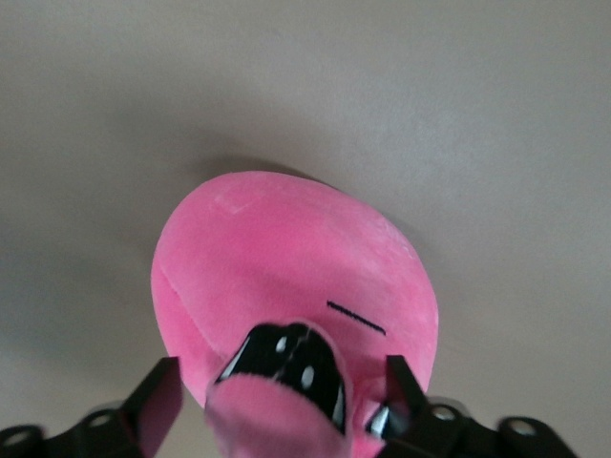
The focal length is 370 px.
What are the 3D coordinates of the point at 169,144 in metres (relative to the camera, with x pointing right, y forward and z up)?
(-0.098, 0.262, 0.061)

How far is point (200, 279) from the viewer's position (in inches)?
8.00

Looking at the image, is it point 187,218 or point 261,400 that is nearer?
point 261,400

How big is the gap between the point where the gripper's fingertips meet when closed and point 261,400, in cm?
4.6

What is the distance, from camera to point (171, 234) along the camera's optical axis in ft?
0.731

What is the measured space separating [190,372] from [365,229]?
0.433ft

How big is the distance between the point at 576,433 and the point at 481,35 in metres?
0.341

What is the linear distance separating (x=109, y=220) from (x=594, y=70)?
0.356 m

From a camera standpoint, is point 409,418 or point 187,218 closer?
point 409,418

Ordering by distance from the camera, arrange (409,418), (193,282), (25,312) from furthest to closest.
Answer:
(25,312)
(193,282)
(409,418)

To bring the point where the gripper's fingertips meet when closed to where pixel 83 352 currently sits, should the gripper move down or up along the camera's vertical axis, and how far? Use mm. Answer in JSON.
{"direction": "down", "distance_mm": 45}

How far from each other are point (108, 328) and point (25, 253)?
0.285 ft

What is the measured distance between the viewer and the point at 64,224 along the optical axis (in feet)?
0.919

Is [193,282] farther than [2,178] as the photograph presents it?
No

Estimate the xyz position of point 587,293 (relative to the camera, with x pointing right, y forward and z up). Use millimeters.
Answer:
(219, 287, -49)

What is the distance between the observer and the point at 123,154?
0.264 m

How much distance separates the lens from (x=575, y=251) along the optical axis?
0.910 ft

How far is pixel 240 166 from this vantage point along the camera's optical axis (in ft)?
0.869

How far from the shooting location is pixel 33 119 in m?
0.259

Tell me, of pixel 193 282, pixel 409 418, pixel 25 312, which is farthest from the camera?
pixel 25 312

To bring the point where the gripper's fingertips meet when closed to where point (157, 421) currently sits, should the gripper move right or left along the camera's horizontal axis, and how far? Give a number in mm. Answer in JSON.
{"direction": "left", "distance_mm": 41}

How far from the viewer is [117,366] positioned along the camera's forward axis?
316 millimetres

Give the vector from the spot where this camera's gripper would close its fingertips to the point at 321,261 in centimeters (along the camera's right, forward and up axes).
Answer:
(1.8, 4.3, 4.2)

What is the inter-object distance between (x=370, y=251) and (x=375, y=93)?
0.108 metres

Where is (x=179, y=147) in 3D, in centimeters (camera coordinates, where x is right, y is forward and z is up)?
(-9.2, 26.2, 5.9)

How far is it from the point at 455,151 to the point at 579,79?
9.1 cm

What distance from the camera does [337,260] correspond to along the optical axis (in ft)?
0.691
